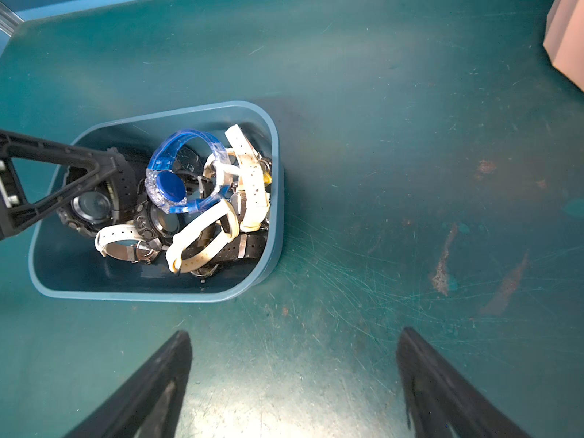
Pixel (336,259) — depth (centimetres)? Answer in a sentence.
The distance from the camera to pixel (336,259) is 23.4 centimetres.

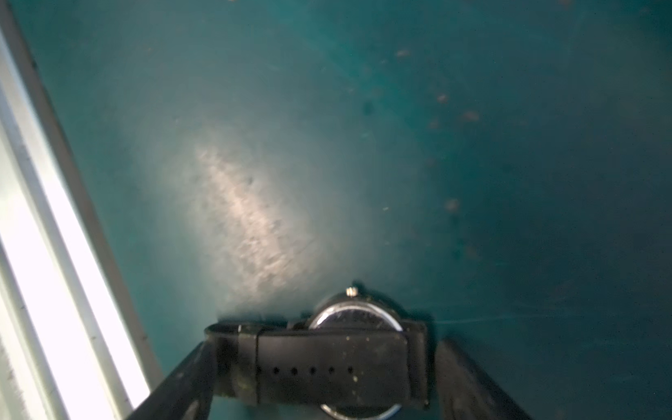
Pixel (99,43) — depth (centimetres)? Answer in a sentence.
The distance from the camera to pixel (99,43) is 11.4 centimetres.

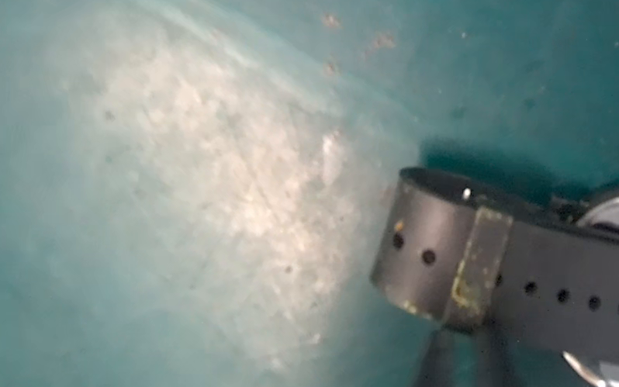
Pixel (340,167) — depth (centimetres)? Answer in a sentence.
The distance from the camera to pixel (340,167) is 11.5 centimetres.

